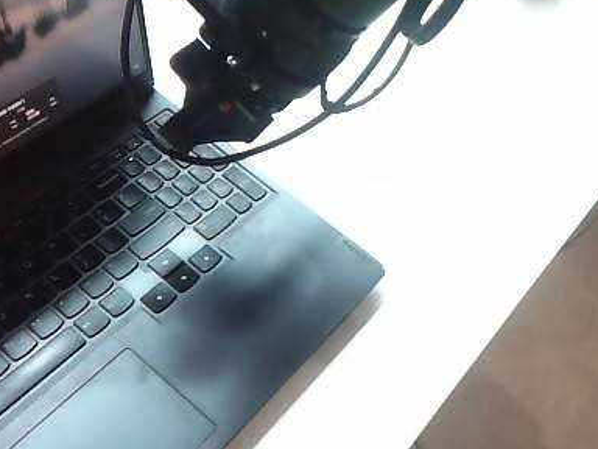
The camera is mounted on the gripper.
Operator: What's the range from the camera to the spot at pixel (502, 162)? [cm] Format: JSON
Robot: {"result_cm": 59.5}
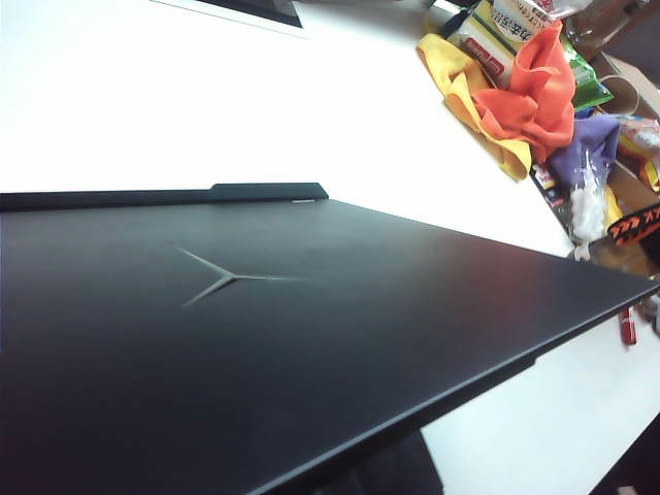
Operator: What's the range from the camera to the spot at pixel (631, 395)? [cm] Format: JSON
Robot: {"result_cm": 59.5}
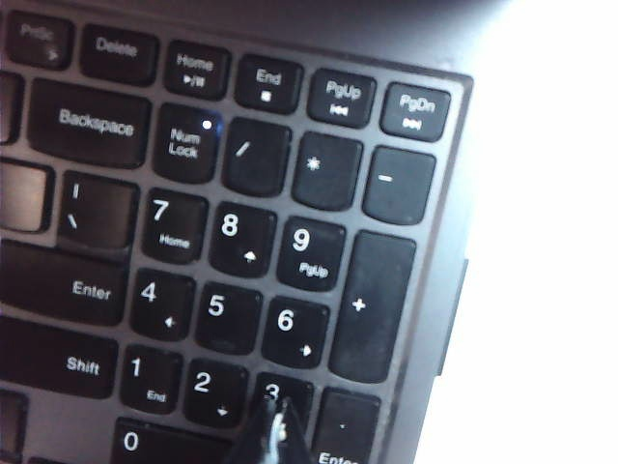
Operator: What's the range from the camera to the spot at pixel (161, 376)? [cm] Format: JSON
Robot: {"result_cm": 10.4}
